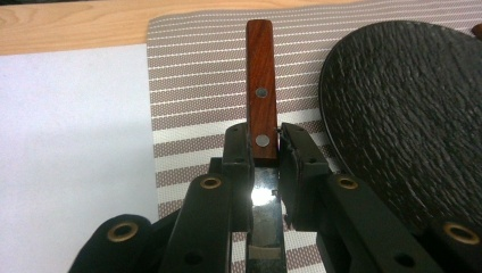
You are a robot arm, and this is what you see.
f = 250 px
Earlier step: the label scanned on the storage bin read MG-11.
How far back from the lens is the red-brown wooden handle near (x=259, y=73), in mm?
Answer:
~116 mm.
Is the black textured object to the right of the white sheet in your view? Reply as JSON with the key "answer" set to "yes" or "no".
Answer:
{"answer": "yes"}
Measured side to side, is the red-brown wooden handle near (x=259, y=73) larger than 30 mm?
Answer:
No.
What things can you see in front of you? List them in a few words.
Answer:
Wooden-handled utensil, striped mat, black round item, white sheet
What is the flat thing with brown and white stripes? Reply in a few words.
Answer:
A striped placemat
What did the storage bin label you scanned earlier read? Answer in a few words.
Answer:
MG-11
